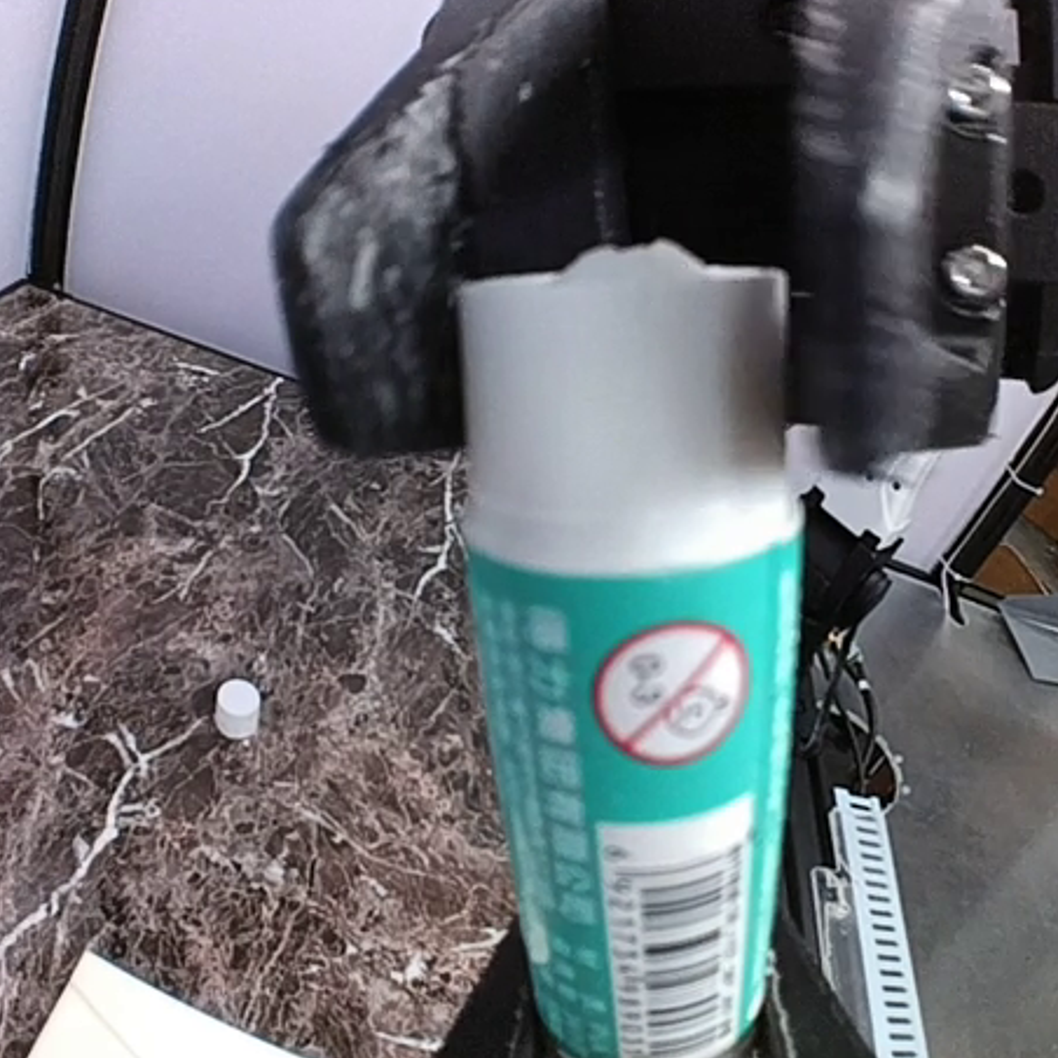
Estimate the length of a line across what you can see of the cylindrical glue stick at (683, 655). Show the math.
Actual span ≈ 2.1 cm
Edges: (483, 660), (795, 653)
Span in the image = √((795 − 483)² + (660 − 653)²) = 312 px
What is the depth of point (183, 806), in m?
0.334
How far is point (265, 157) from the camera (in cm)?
61.8
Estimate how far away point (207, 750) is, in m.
0.365
